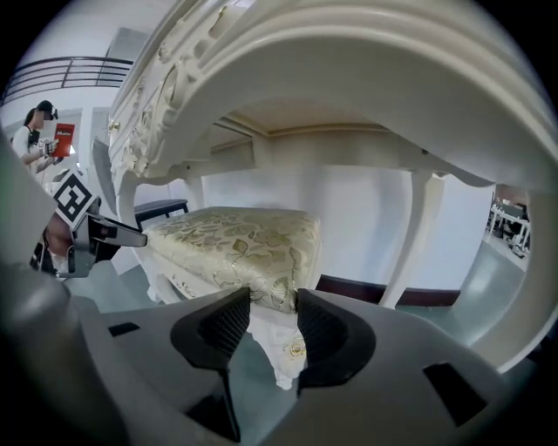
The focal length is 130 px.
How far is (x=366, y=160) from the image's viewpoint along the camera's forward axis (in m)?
0.34

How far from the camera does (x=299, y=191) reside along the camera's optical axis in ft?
1.55

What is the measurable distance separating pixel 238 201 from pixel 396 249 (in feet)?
2.26

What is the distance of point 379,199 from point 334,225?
0.18 metres

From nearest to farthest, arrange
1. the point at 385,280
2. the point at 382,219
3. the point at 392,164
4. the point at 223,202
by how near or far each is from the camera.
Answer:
1. the point at 392,164
2. the point at 382,219
3. the point at 385,280
4. the point at 223,202

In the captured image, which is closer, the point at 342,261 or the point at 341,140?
the point at 341,140

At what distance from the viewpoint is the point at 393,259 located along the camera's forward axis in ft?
1.30

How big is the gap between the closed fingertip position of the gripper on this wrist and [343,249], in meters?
0.45

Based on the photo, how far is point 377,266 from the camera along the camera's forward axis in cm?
42.9

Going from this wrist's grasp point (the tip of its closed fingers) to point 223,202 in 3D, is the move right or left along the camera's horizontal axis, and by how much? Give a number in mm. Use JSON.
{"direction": "left", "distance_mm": 272}

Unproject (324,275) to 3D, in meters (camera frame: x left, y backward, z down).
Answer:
(-0.205, -0.535, 0.231)

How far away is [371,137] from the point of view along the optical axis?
11.92 inches

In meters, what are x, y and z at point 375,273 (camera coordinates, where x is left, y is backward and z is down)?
(-0.393, -0.440, 0.206)

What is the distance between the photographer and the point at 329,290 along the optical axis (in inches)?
20.98

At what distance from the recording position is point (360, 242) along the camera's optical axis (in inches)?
17.23

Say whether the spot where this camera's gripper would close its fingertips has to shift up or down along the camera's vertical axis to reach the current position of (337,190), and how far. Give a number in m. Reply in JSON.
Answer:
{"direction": "up", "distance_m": 0.164}

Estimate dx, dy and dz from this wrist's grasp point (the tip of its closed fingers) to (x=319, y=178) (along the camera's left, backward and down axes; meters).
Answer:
(-0.150, -0.323, -0.208)

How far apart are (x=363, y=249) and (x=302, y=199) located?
0.30 metres

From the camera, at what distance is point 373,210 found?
0.39m

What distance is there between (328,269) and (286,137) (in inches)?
21.33

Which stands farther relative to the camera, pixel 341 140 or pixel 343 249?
pixel 343 249

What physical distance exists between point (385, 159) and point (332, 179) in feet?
0.60

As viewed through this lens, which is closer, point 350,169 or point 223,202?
point 350,169

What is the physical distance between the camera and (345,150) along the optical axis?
13.97 inches

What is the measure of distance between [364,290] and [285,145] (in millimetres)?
654

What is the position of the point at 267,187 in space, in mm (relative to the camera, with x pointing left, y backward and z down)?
(43, -520, -142)

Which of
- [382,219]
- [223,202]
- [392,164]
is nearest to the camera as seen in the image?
[392,164]
